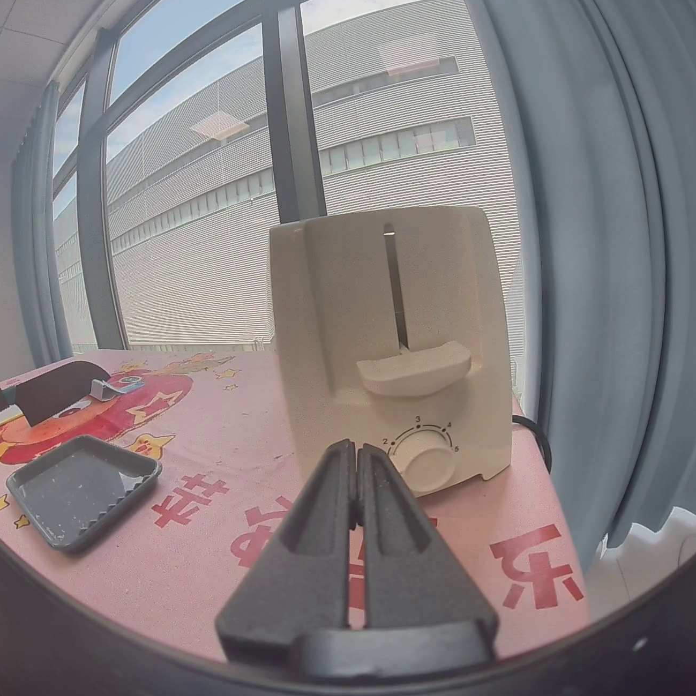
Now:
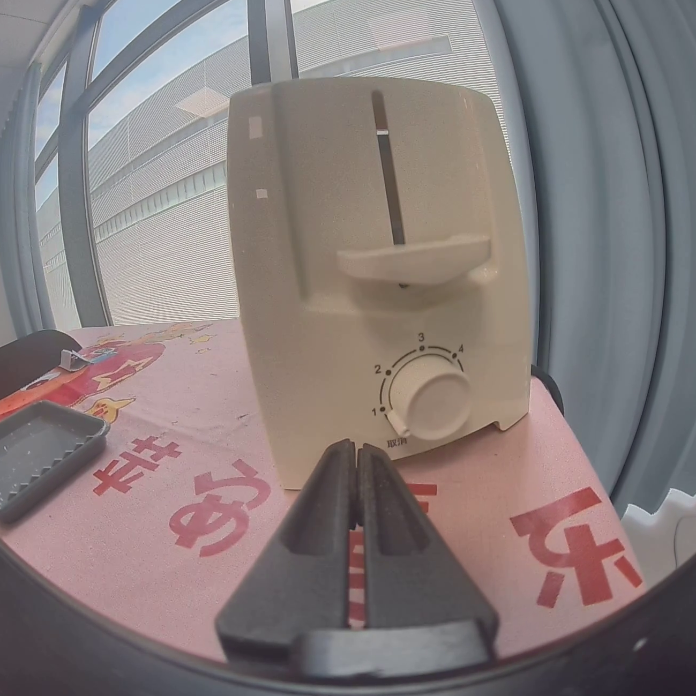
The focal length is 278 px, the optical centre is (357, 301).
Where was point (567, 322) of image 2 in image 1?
[567, 350]
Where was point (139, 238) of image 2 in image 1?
[153, 254]
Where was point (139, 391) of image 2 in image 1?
[175, 426]
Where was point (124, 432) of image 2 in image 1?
[172, 470]
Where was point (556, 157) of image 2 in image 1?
[560, 193]
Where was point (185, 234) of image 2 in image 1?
[199, 253]
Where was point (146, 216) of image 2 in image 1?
[160, 233]
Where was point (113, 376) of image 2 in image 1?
[147, 410]
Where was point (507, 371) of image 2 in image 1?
[489, 438]
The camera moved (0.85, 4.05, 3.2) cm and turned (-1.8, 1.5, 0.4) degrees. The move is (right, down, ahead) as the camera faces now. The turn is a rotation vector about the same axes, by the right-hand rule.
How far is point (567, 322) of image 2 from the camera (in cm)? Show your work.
Same point in image 1: (567, 350)
Lens distortion: too large to triangulate
Estimated depth: about 45.6 cm
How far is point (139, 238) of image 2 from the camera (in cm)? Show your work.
Same point in image 1: (153, 254)
Lens distortion: too large to triangulate
Estimated depth: about 106.2 cm
